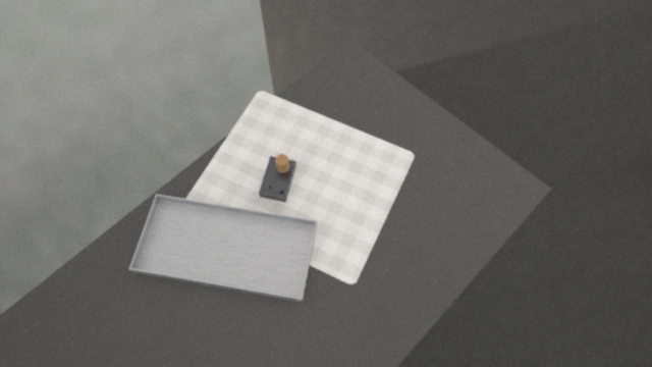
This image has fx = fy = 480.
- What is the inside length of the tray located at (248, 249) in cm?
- 31.3 cm
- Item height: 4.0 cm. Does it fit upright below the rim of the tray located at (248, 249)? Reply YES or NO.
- NO
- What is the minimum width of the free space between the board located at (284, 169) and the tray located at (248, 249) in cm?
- 3.5 cm
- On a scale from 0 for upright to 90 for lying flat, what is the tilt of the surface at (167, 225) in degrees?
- 90°
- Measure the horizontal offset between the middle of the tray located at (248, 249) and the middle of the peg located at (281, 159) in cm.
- 19.1 cm
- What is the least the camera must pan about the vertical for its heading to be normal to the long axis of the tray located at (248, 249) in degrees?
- 10°
